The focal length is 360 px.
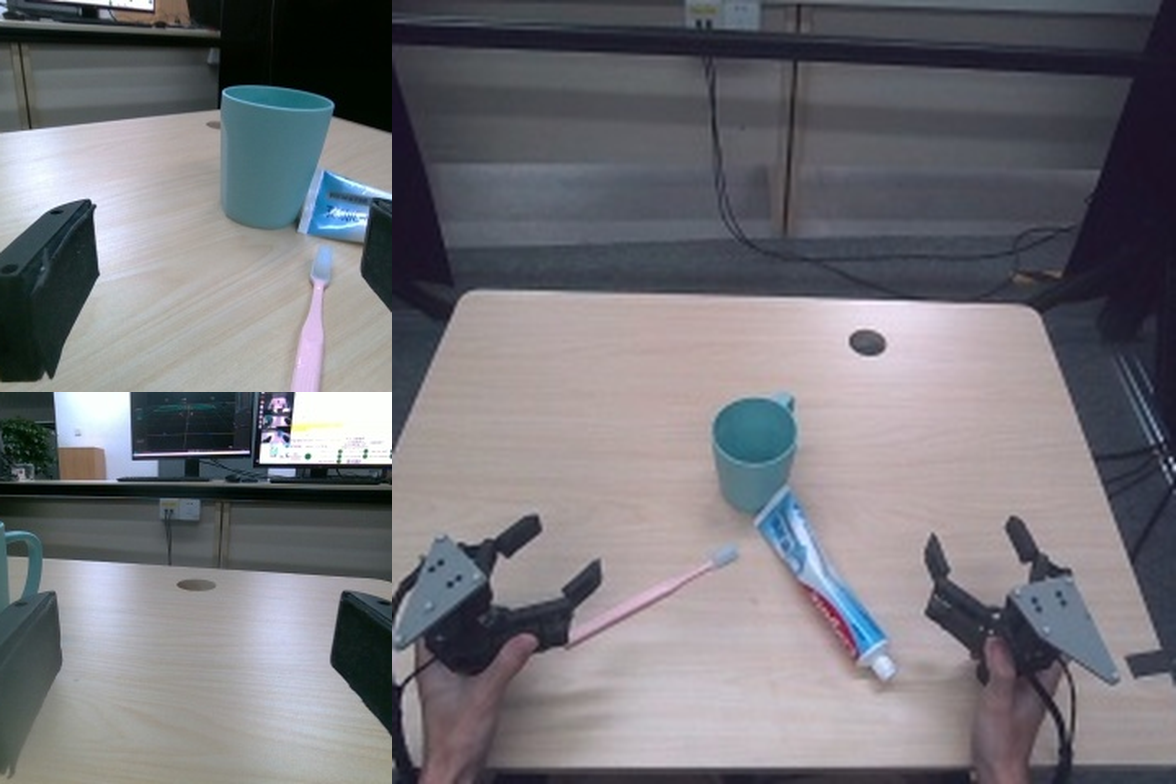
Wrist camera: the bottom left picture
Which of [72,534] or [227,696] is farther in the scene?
[72,534]

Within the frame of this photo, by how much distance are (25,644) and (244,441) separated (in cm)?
173.3

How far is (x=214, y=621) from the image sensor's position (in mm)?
340

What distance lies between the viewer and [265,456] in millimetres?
1629

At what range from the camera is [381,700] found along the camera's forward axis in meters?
0.07

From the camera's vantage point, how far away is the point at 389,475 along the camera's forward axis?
159.9cm

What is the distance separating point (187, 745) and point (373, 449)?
1.63 metres

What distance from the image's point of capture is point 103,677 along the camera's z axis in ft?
0.79

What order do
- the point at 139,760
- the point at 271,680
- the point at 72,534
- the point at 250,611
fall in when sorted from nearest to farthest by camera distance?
the point at 139,760 → the point at 271,680 → the point at 250,611 → the point at 72,534

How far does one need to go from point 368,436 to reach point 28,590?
1.58m

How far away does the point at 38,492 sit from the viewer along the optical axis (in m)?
1.29

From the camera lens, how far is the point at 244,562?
1.49 m

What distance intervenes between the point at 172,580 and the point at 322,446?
1.35 m

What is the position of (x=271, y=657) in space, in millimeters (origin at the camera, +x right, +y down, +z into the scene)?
(57, 53, 278)

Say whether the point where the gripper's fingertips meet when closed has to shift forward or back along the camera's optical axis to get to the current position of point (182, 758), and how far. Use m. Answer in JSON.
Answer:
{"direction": "forward", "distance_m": 0.064}

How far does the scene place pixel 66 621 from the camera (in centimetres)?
33.0

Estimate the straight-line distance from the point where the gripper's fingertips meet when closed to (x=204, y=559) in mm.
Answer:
1404

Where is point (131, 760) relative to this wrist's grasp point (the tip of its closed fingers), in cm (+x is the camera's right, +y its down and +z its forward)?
(-3.1, 7.9, 6.1)

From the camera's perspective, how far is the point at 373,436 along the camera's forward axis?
1479 mm

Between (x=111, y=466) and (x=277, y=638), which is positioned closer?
(x=277, y=638)

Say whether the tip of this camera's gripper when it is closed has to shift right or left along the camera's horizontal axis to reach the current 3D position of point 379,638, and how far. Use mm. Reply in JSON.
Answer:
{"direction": "right", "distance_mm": 36}

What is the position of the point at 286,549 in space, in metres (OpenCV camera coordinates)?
(0.356, -0.152, 1.446)

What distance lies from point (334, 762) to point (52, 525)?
156.9 cm

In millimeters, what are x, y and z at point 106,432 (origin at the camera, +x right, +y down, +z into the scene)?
(-778, -1358, 3025)

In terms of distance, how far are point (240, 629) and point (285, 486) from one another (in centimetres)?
84.8

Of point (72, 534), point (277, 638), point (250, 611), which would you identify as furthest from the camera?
point (72, 534)

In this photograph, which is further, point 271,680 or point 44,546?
point 44,546
